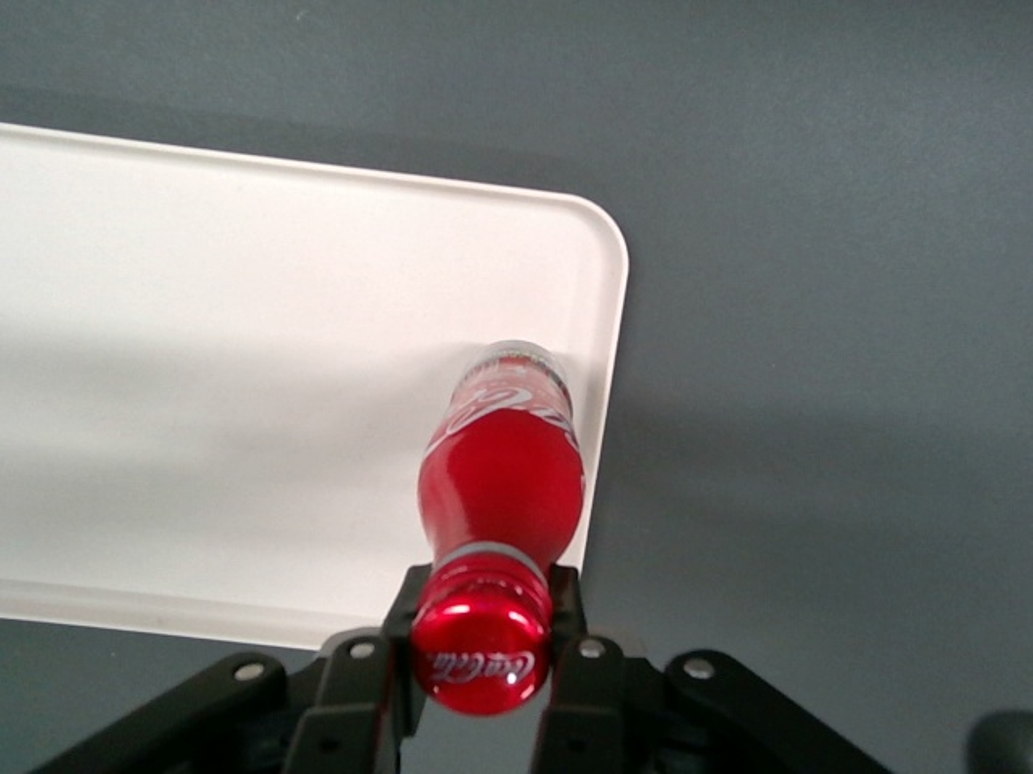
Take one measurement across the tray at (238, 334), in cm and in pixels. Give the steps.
Real size ≈ 27.0 cm
Opposite edges: (258, 643), (318, 164)
Size in pixels = √((318 - 258)² + (643 - 164)²) = 483 px
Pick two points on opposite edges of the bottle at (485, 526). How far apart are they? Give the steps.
Real size ≈ 4.1 cm
Opposite edges: (422, 524), (574, 531)
Size in pixels = √((574 - 422)² + (531 - 524)²) = 152 px
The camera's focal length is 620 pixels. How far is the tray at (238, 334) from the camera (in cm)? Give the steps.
Depth = focal length · real size / size in pixels = 620 · 27.0 / 483 = 34.7 cm
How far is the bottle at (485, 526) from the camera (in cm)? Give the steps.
Depth = focal length · real size / size in pixels = 620 · 4.1 / 152 = 16.7 cm
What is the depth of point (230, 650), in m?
0.368
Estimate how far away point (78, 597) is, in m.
0.358
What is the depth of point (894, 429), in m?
0.345
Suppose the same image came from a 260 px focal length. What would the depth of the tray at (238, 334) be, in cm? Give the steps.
Depth = focal length · real size / size in pixels = 260 · 27.0 / 483 = 14.5 cm
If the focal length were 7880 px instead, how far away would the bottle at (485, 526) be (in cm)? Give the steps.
Depth = focal length · real size / size in pixels = 7880 · 4.1 / 152 = 212.6 cm
